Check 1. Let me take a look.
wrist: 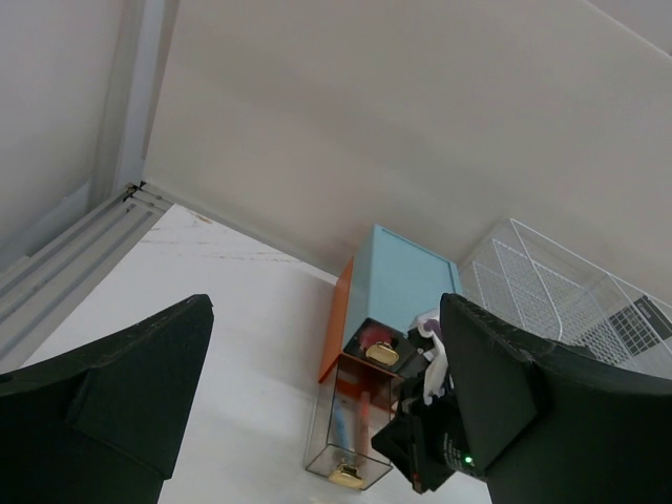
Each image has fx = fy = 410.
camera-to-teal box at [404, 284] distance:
579 mm
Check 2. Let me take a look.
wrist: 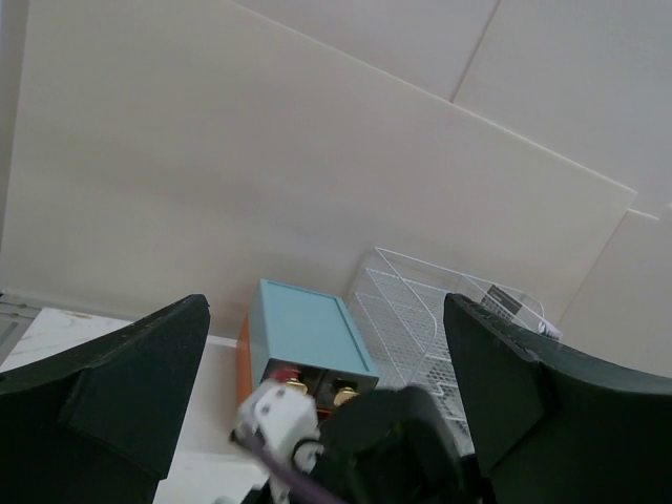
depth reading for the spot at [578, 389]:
64 mm
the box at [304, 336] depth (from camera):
601 mm
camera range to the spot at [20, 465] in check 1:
63 mm
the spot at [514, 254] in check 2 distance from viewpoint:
911 mm
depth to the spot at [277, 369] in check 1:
554 mm
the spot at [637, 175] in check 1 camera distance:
641 mm
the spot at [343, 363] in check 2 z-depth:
572 mm
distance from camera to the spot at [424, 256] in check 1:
671 mm
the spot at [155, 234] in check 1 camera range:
638 mm
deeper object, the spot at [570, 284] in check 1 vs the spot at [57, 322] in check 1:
the spot at [570, 284] in check 1
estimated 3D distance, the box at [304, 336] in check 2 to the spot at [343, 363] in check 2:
71 mm
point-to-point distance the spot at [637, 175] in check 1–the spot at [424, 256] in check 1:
357 mm
